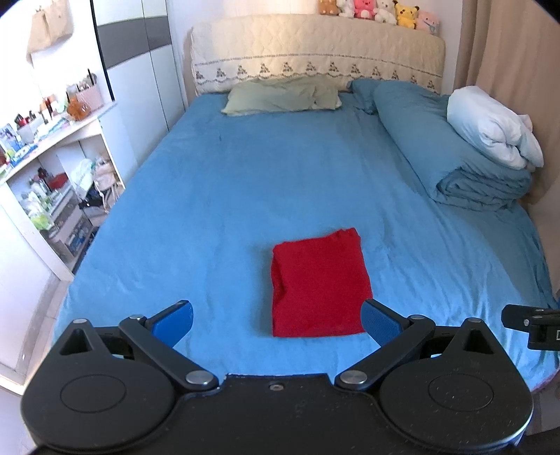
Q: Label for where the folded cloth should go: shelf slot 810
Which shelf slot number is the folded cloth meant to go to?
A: The folded cloth is meant to go to shelf slot 810.
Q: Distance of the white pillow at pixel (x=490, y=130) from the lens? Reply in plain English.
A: Its depth is about 624 mm.
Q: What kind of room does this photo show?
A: A bedroom
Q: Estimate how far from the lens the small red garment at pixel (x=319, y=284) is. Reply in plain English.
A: About 589 mm from the camera.
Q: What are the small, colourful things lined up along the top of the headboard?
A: They are stuffed toys.
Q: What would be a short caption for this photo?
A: Gripper above a tidy bed
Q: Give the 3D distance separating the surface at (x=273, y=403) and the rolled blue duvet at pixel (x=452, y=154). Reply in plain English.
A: It's about 933 mm.
